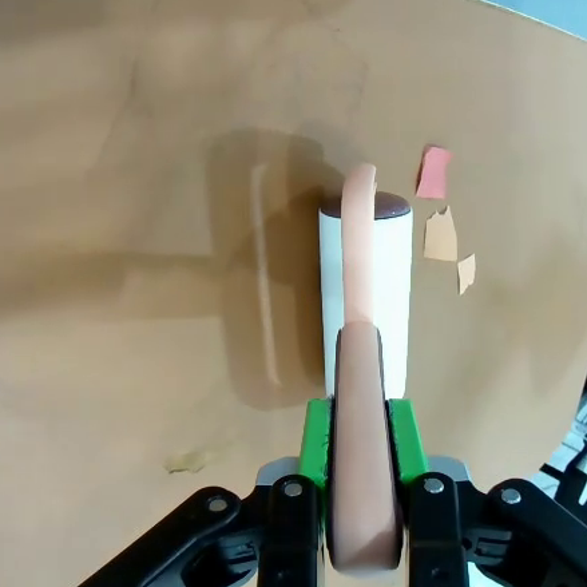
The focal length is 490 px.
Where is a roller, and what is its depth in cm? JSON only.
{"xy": [364, 227], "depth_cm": 16.9}
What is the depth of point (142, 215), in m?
0.161
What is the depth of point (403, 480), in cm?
11.4
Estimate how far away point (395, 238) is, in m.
0.192
